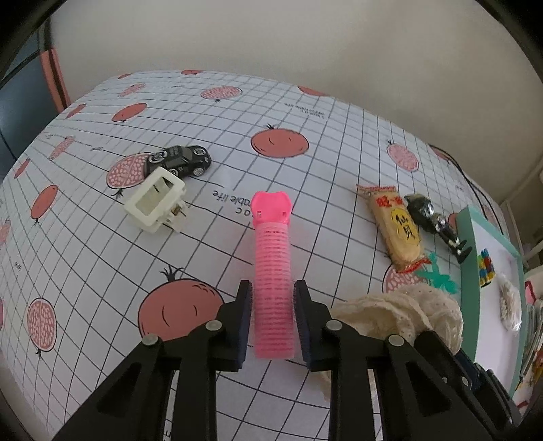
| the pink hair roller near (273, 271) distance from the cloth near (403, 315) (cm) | 8.6 |
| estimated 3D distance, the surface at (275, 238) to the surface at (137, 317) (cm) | 12.4 |
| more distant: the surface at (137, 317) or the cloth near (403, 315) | surface at (137, 317) |
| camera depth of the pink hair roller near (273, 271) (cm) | 11.9 |
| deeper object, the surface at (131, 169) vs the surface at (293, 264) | surface at (131, 169) |
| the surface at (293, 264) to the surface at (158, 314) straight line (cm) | 11.4 |
